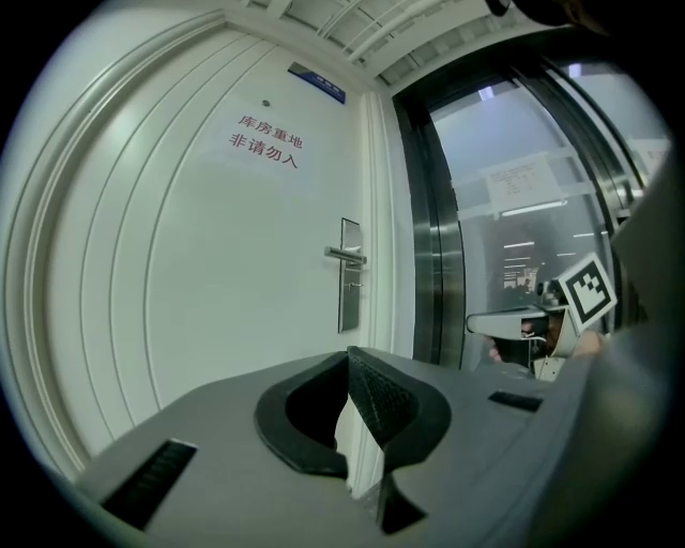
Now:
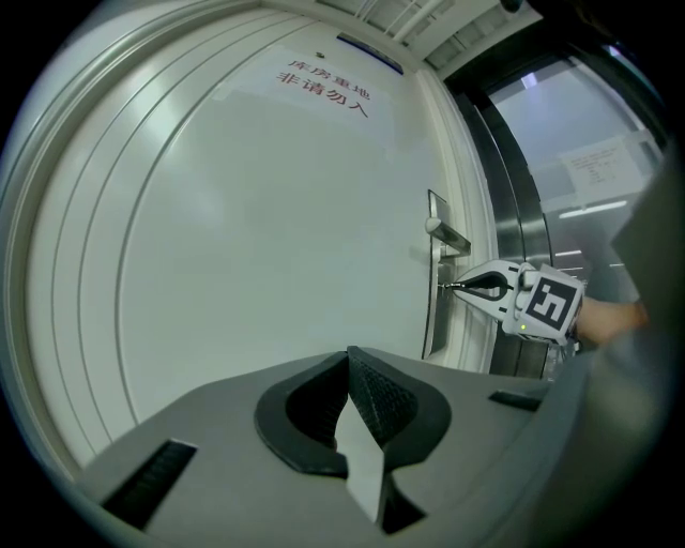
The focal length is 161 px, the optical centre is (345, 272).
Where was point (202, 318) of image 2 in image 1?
[201, 311]
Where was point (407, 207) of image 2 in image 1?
[321, 234]
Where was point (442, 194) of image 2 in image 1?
[356, 217]
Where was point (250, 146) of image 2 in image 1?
[217, 208]
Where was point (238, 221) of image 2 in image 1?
[216, 257]
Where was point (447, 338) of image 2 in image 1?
[359, 320]
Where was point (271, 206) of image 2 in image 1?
[233, 247]
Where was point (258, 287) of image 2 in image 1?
[230, 292]
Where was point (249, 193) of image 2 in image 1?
[220, 241]
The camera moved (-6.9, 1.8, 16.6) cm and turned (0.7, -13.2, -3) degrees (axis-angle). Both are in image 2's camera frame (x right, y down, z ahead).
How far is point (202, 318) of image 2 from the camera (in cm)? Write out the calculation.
In image 1: (201, 311)
Lens distortion: too large to triangulate
Estimated depth ≈ 12.4 cm
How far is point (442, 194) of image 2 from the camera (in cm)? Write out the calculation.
In image 1: (356, 217)
Lens distortion: too large to triangulate
Estimated depth ≈ 32.2 cm
